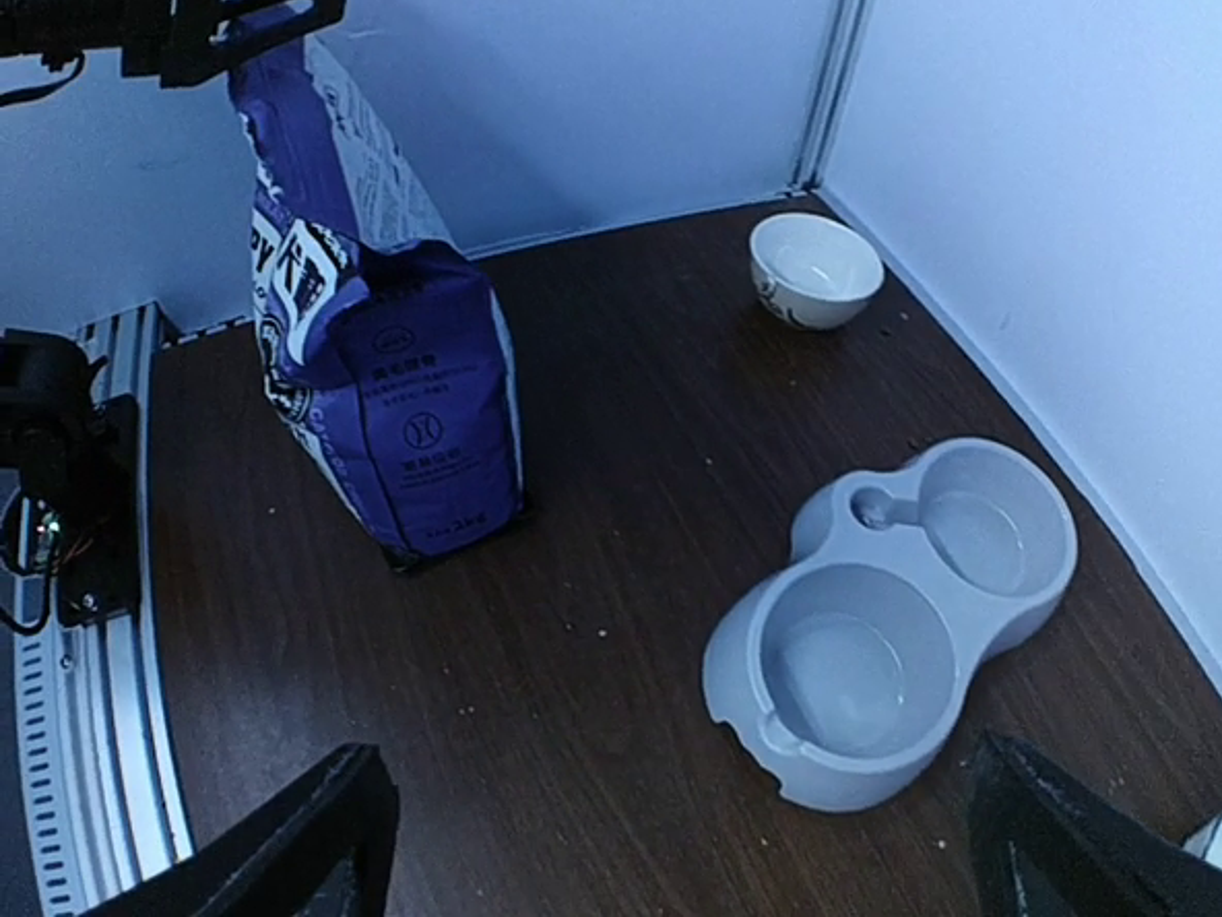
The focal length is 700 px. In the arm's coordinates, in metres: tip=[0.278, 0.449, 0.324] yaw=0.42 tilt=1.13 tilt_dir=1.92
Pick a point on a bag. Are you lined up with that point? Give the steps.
Bag: at (382, 339)
Where the gripper would land if lowered vertically: (602, 885)
Error right in the image ≈ -0.119 m
Error up in the image ≈ 0.207 m
Image right, in the arm's axes = (cos(yaw), sin(yaw)) = (cos(0.42), sin(0.42)) = (0.913, 0.408)
Image up, in the arm's axes = (-sin(yaw), cos(yaw)) = (-0.408, 0.913)
Move = error right × image right + error up × image up = -0.119 × (0.913, 0.408) + 0.207 × (-0.408, 0.913) = (-0.193, 0.140) m
New position = tip + move = (0.278, 0.449) + (-0.193, 0.140) = (0.085, 0.589) m
Length of the move = √((-0.193)² + 0.140²) = 0.238 m
Lined up (within 0.02 m)? 0.238 ≥ 0.02, so no
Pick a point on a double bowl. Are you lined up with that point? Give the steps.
Double bowl: at (898, 618)
Where the gripper would land if lowered vertically: (602, 885)
Error right in the image ≈ 0.179 m
Error up in the image ≈ 0.156 m
Image right, in the arm's axes = (cos(yaw), sin(yaw)) = (cos(0.42), sin(0.42)) = (0.913, 0.408)
Image up, in the arm's axes = (-sin(yaw), cos(yaw)) = (-0.408, 0.913)
Move = error right × image right + error up × image up = 0.179 × (0.913, 0.408) + 0.156 × (-0.408, 0.913) = (0.100, 0.215) m
New position = tip + move = (0.278, 0.449) + (0.100, 0.215) = (0.378, 0.664) m
Length of the move = √(0.100² + 0.215²) = 0.237 m
Lined up (within 0.02 m)? 0.237 ≥ 0.02, so no
